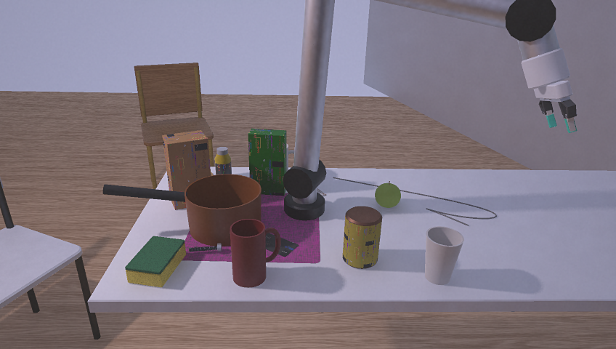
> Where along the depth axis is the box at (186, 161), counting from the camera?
42.0 in
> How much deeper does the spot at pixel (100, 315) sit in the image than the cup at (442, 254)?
48.3 in
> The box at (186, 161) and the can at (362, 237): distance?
18.4 in
